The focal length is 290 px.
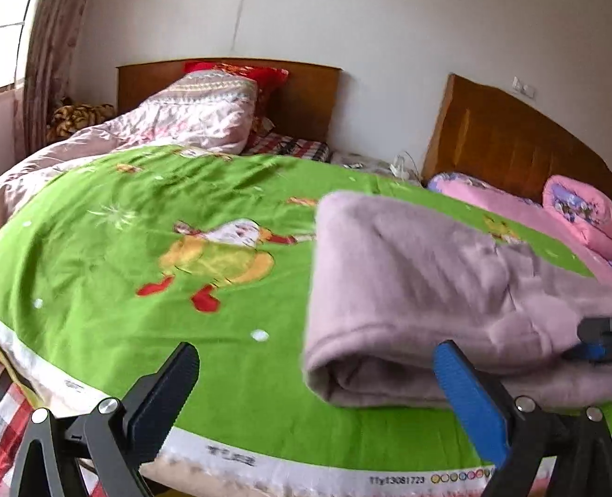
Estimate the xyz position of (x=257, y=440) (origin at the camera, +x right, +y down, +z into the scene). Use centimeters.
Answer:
(-2.6, 9.8, 12.3)

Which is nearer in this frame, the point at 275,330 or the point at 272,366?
the point at 272,366

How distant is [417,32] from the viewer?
1.205 metres

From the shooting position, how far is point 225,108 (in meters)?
1.090

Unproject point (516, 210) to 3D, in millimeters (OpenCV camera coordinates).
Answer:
(966, -193, 1070)

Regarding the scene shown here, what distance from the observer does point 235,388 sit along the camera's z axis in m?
0.148

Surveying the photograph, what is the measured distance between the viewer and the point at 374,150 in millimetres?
1613

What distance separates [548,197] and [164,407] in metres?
1.992

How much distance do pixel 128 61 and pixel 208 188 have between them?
1.899 m

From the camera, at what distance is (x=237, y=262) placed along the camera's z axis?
0.821 feet

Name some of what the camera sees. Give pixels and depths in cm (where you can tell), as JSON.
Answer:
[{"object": "pink roll", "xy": [589, 219]}, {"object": "bed", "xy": [272, 485], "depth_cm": 10.3}, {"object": "pants", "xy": [435, 303]}, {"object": "pale quilt", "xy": [85, 144], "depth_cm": 84.7}, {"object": "green sheet", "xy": [132, 247], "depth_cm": 24.0}]

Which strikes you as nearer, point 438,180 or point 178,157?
point 178,157

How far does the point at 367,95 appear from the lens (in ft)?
4.767

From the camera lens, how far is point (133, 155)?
0.427 metres

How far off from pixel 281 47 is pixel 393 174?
96.4cm

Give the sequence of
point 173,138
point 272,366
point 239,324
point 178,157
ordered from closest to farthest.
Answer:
point 272,366 → point 239,324 → point 178,157 → point 173,138

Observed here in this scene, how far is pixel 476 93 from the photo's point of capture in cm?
125.2

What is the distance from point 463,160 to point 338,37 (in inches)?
38.84
